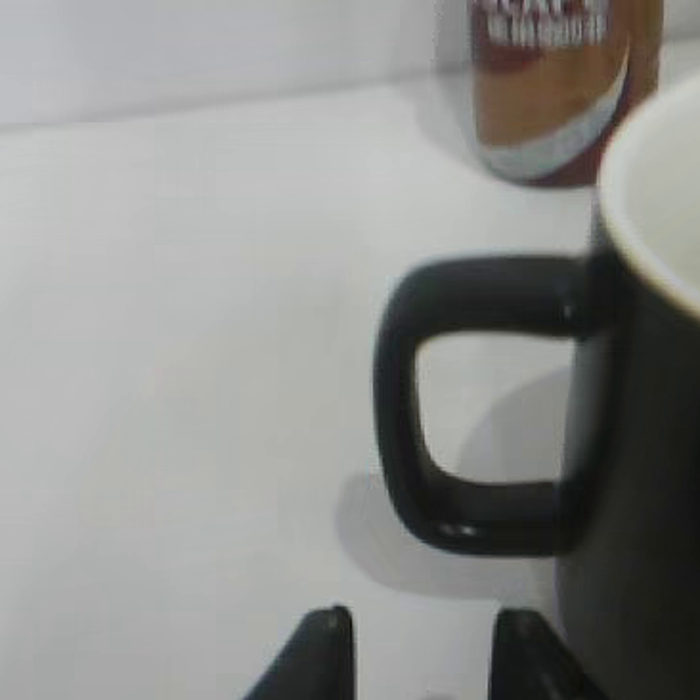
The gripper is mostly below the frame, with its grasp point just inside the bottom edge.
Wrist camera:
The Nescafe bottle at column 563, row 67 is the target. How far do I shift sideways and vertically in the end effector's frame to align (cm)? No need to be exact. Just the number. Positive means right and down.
(4, -7)

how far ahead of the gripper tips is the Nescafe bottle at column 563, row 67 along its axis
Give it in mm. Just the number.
179

